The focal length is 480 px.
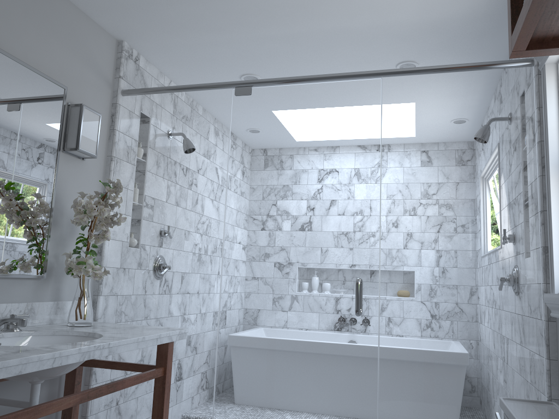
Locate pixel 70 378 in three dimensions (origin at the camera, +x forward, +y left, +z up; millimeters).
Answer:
(2450, 1060, -855)

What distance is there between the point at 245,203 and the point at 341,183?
4.83 feet

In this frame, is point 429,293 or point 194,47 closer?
point 194,47

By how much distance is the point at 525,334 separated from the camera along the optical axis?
454 cm

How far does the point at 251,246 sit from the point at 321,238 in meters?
1.04

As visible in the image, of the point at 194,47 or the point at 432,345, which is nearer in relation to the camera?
the point at 194,47

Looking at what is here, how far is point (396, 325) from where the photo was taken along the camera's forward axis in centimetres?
609

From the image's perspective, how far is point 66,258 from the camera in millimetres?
2434

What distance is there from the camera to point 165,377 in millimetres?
2315

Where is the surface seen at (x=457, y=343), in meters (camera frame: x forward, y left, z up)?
(5.79, -2.13, -1.61)

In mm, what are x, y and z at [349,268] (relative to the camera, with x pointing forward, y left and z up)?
(6518, -944, -790)

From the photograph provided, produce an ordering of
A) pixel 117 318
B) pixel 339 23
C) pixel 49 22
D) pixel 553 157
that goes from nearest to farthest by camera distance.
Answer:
pixel 553 157 → pixel 49 22 → pixel 339 23 → pixel 117 318

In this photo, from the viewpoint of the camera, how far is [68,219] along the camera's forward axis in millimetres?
2539

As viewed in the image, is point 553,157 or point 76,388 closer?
point 553,157

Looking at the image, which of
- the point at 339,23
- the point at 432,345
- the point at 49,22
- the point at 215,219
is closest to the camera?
the point at 49,22

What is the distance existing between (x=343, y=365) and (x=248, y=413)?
1.13 metres

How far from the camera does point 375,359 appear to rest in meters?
5.23

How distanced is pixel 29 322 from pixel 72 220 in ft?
1.67

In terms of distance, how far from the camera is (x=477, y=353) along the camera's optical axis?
596 centimetres

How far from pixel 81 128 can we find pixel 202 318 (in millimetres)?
3755

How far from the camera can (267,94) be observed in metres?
7.04

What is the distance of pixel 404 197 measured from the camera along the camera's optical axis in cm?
701

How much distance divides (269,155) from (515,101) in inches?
141
